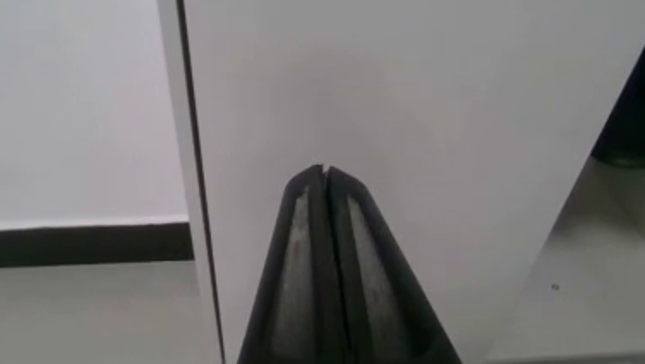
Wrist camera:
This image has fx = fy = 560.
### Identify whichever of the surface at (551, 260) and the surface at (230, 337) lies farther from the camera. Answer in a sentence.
It's the surface at (551, 260).

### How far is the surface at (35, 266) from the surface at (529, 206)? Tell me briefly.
Estimated: 26.6 inches.

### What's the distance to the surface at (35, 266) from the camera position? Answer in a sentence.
It's about 30.3 inches away.

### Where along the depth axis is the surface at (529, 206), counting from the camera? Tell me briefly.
Roughly 15.6 inches from the viewpoint.

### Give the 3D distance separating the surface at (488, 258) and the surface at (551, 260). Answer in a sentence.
My estimate is 11.0 inches.

